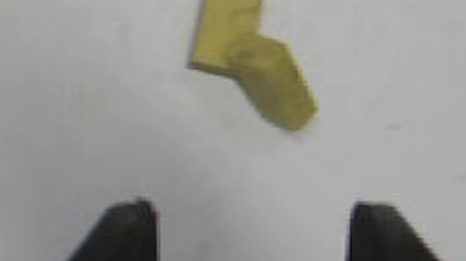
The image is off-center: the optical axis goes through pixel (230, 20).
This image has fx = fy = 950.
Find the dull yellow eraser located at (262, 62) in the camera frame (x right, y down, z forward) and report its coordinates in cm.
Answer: (1.0, 1.5, 31.3)
